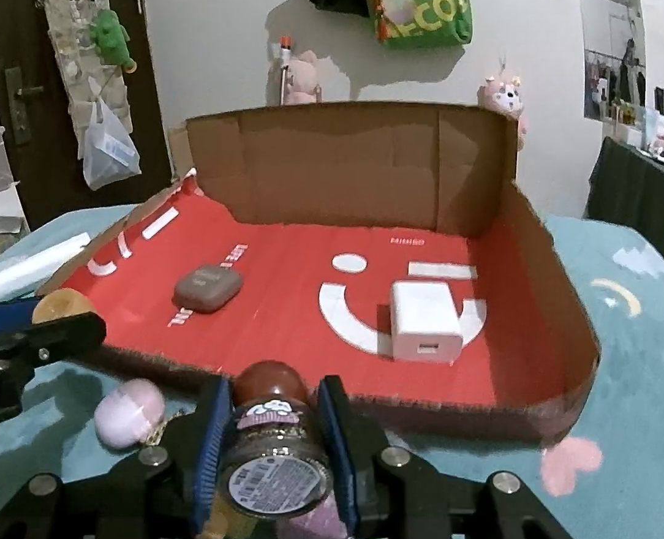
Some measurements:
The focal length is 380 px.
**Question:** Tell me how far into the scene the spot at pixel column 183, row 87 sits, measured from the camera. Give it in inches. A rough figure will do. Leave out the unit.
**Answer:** 55

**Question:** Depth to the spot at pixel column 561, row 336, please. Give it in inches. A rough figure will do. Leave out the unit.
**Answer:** 7

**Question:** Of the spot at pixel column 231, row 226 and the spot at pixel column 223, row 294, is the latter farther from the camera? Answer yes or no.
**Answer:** No.

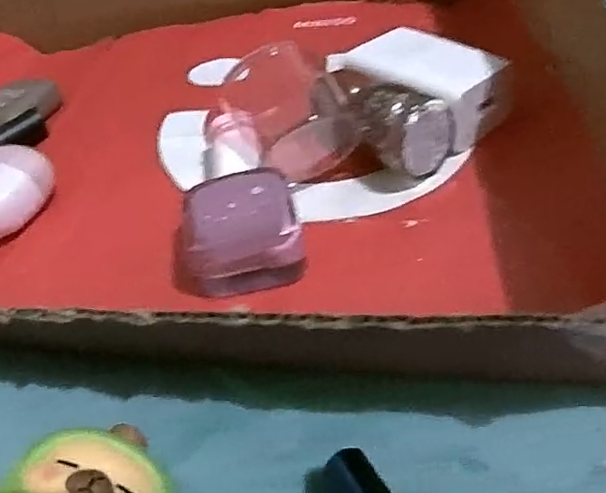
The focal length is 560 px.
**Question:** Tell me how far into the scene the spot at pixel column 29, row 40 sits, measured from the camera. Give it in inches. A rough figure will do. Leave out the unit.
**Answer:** 14

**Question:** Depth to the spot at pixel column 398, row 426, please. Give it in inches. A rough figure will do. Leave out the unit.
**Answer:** 5

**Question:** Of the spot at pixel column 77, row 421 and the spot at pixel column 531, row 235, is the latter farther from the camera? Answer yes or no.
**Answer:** Yes.

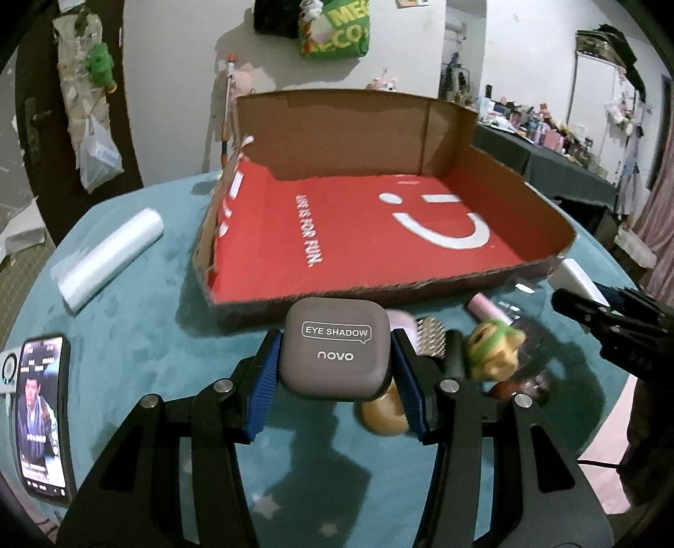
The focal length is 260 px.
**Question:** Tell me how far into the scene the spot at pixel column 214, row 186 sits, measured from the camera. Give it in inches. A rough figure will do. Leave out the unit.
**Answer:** 15

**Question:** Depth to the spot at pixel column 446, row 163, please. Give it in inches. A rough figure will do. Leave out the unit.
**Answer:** 16

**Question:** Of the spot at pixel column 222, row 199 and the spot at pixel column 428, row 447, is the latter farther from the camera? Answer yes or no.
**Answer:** No.

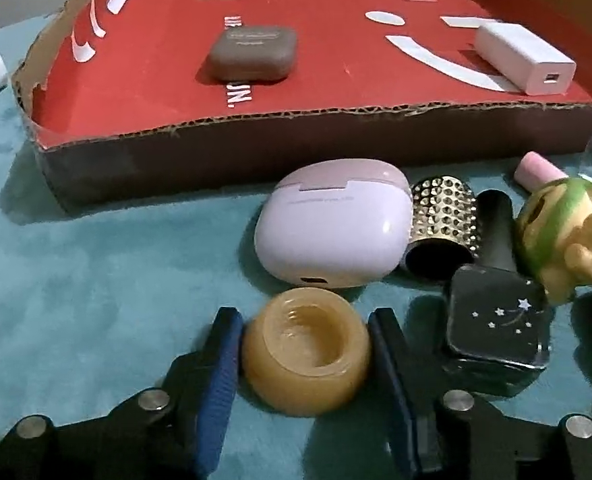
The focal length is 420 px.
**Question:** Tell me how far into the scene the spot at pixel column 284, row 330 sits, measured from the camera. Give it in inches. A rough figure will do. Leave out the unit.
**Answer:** 4

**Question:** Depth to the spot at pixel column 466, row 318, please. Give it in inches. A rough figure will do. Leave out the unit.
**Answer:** 4

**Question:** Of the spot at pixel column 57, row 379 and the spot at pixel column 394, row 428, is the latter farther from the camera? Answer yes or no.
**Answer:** No.

